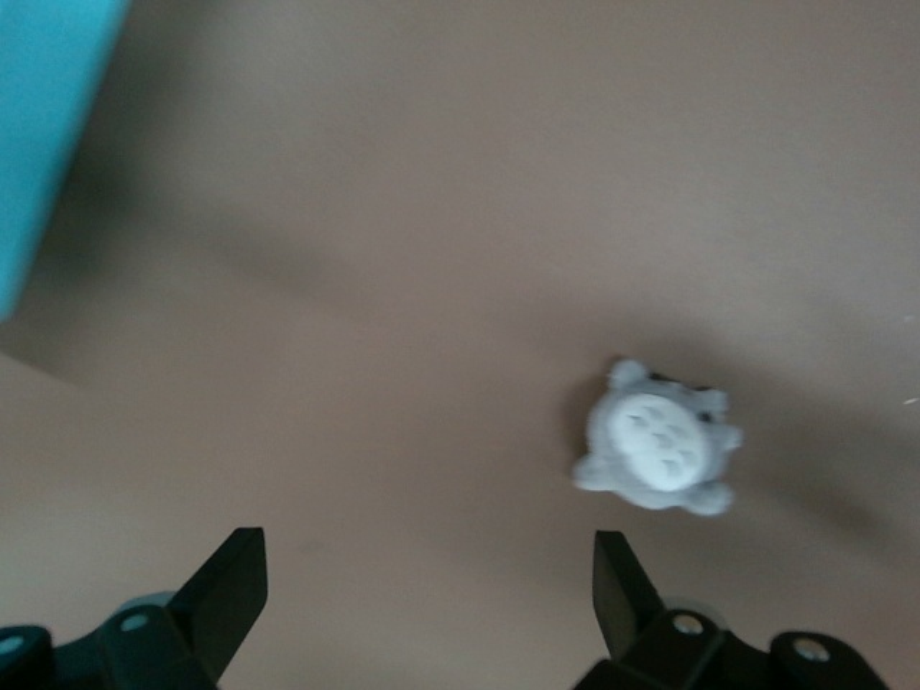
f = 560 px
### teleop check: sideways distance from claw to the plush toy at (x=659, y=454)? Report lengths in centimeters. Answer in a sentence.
I need to move sideways to line up with the plush toy at (x=659, y=454), and the move is 14 cm to the right.

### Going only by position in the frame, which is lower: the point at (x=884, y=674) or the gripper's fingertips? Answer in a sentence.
The point at (x=884, y=674) is lower in the frame.

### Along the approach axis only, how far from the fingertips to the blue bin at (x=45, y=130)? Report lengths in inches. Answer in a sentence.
To be level with the blue bin at (x=45, y=130), the gripper must still advance 7 in.

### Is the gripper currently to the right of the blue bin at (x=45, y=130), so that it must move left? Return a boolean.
true

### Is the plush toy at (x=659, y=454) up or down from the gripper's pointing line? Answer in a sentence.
In the end effector's frame, the vertical direction toward the plush toy at (x=659, y=454) is down.

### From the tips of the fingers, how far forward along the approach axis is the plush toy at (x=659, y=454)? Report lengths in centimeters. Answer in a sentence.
The plush toy at (x=659, y=454) lies ahead of the gripper tips, along the gripper axis, by 21 cm.

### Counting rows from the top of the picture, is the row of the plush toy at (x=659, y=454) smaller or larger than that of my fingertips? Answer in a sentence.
The row number is smaller for the plush toy at (x=659, y=454).

